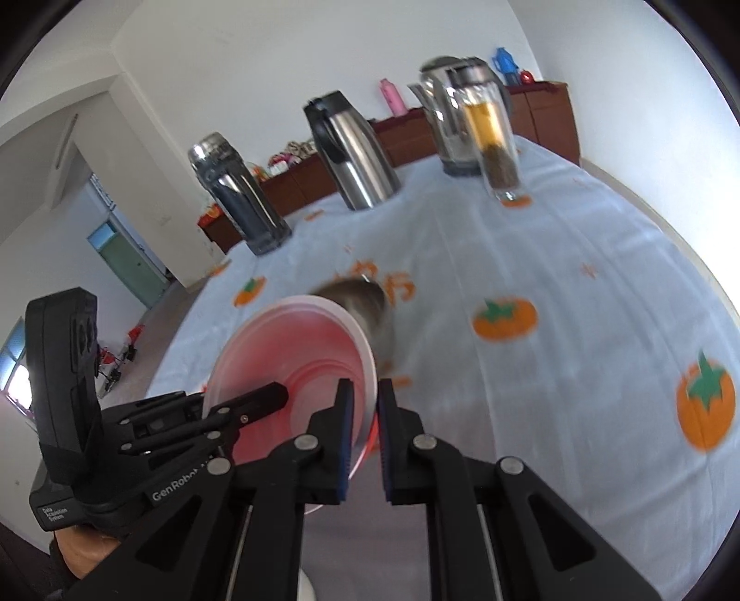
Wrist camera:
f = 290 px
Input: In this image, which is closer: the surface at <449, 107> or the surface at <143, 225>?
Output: Should be the surface at <449, 107>.
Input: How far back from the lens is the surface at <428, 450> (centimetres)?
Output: 7.4cm, roughly.
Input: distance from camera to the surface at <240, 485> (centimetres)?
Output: 6.3cm, roughly.
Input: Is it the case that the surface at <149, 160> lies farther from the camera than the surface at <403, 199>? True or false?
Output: True
